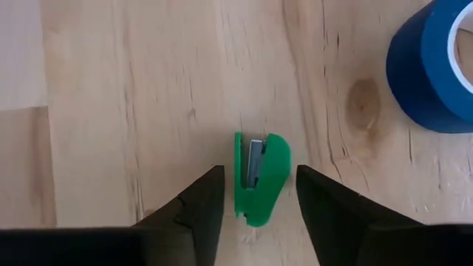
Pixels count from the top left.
1. What's the length of the vector from the small green plastic stapler seen at x=262, y=177 to the blue tape roll seen at x=436, y=67, in inches? Number only.
3.2
2. In the real world, how long is the small green plastic stapler seen at x=262, y=177, in inches? Number only.
1.5
3. need width of the small green plastic stapler seen at x=262, y=177
Answer in inches. Number only.
0.9
4. Please tell me the depth of the blue tape roll seen at x=436, y=67 as seen from the camera. Answer in inches. Number only.
3.6
